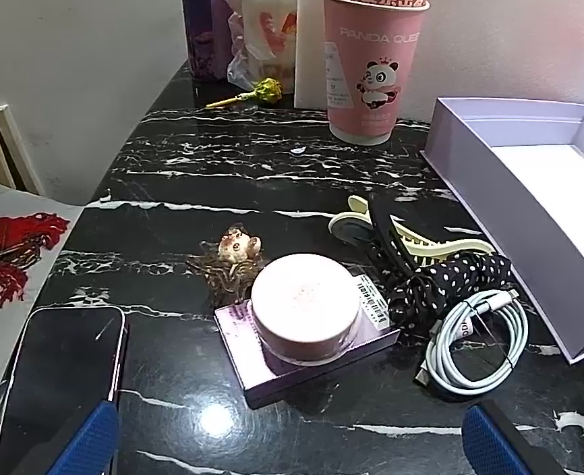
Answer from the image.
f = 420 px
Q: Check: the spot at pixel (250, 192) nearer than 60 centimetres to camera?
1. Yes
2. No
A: 1. Yes
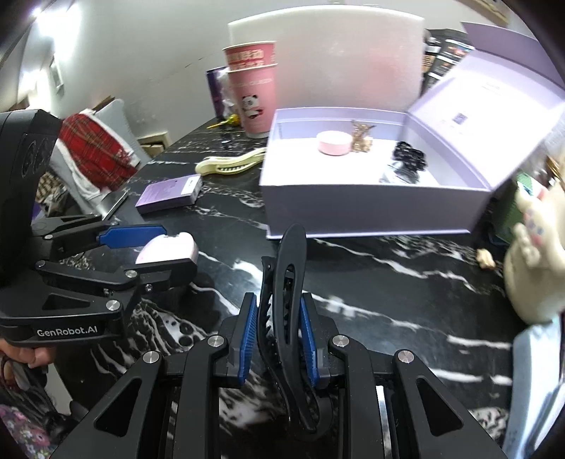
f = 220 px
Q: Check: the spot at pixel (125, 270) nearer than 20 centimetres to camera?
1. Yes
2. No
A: 1. Yes
